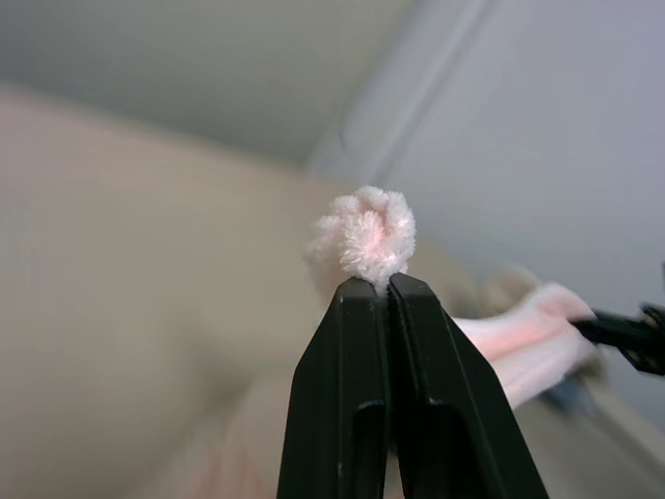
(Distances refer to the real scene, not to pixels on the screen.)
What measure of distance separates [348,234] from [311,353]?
0.037 metres

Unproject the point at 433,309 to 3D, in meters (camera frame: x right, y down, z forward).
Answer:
(0.018, 0.010, 0.074)

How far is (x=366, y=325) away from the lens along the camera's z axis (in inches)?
2.74

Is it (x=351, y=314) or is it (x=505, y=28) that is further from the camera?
(x=505, y=28)

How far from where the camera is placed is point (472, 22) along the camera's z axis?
35.10 inches

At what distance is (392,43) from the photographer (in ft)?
3.196

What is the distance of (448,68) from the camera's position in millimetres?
919

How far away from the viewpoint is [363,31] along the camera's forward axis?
901mm

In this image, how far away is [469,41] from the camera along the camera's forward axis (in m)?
0.897

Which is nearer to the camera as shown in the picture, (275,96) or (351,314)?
(351,314)

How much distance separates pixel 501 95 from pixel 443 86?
130mm

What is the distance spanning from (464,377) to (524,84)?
95.3 cm

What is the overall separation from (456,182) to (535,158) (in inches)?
6.60

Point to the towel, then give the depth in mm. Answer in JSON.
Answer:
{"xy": [366, 234], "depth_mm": 97}

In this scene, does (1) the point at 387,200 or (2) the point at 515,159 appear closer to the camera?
(1) the point at 387,200

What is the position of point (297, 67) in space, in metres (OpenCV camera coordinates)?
(-0.073, -0.383, 0.837)

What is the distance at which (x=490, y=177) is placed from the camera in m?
0.892

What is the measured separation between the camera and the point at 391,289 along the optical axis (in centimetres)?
8.4
